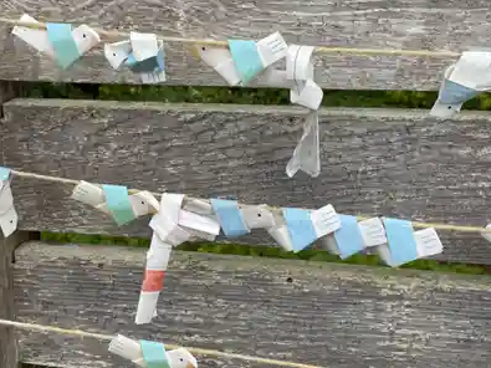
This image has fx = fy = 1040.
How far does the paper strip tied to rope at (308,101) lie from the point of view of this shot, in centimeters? 108.3 centimeters
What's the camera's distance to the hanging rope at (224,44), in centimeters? 108.8 centimeters
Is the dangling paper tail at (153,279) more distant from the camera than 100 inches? No
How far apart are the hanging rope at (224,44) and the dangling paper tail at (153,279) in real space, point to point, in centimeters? 27.7 centimeters
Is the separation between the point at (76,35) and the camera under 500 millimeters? No
